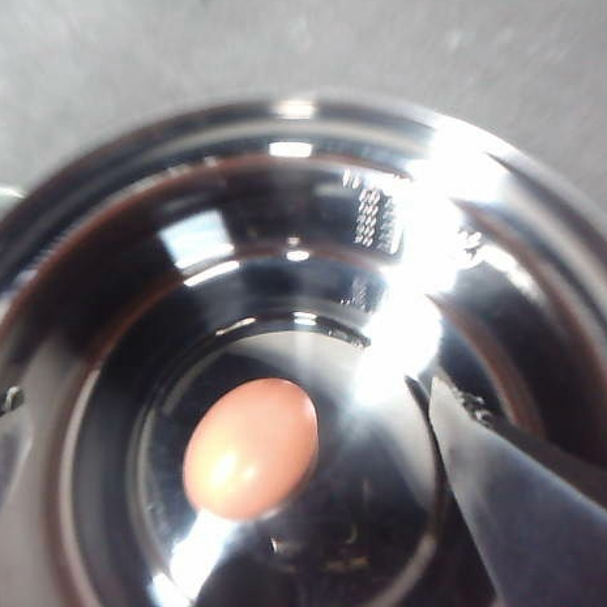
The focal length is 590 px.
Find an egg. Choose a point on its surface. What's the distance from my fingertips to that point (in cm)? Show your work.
Where the fingertips would meet: at (235, 405), depth ≈ 13.4 cm
Egg: at (251, 448), depth ≈ 20.7 cm
Ahead = object depth - fingertip depth = 20.7 - 13.4 = 7.3 cm
Right of the fingertips ≈ 0.5 cm
Down from the fingertips ≈ 2.9 cm
Distance = √(ahead² + right² + down²) = √(7.3² + 0.5² + 2.9²) = 7.9 cm
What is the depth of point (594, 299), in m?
0.164
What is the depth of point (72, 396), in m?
0.236
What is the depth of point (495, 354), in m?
0.212
